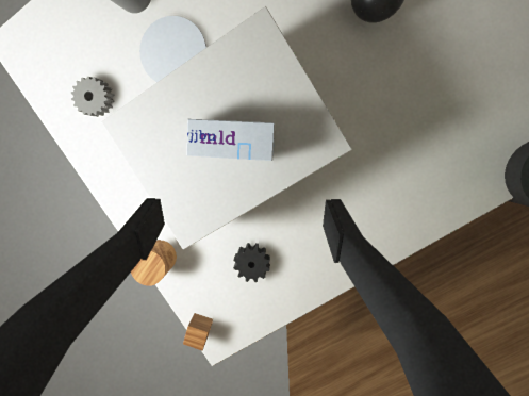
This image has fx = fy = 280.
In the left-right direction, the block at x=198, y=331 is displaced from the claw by 7.5 centimeters left.
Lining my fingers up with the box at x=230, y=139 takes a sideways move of 1.9 centimeters left.
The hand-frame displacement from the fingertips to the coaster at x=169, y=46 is 11.7 centimeters left, 6.7 centimeters up and 28.9 centimeters forward.
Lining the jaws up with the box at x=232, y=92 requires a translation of 2.1 centimeters left and 2.9 centimeters up.
